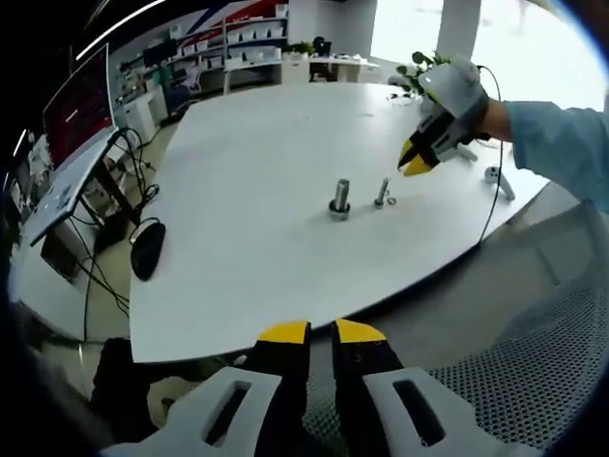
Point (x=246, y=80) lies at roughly 366 cm from the camera.
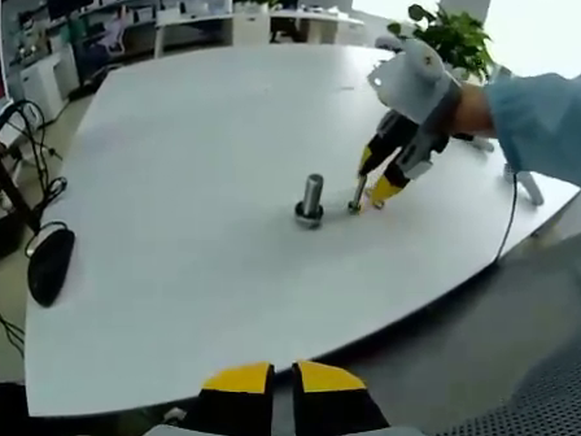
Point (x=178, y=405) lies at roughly 20 cm from the camera.
